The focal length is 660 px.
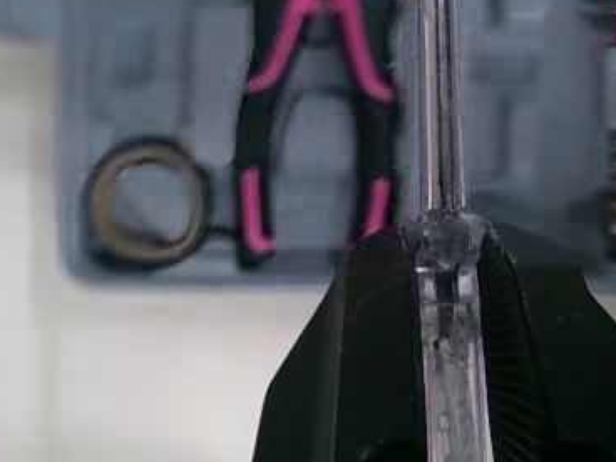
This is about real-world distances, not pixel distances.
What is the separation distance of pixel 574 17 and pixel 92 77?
174 mm

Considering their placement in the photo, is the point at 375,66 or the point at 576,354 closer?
the point at 576,354

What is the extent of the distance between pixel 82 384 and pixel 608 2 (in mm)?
238

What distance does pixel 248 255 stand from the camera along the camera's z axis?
240 mm

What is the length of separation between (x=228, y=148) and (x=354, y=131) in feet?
0.146

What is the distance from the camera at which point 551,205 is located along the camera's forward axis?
0.241 metres

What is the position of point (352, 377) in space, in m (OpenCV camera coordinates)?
(0.004, 0.014, 0.064)

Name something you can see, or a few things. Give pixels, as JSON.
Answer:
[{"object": "clear-handled screwdriver", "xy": [432, 46]}]

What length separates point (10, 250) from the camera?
0.248 meters

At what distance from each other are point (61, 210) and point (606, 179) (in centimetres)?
19.5

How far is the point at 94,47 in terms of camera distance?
233mm

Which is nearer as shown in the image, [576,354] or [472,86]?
[576,354]

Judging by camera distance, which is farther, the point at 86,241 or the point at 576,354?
the point at 86,241

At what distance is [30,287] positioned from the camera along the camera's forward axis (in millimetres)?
250

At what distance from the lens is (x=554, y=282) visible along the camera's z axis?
0.236ft

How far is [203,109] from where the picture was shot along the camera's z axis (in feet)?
0.777

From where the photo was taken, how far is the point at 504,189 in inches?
9.49

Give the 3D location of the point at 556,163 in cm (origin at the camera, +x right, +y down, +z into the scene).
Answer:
(9.4, -2.5, 23.9)
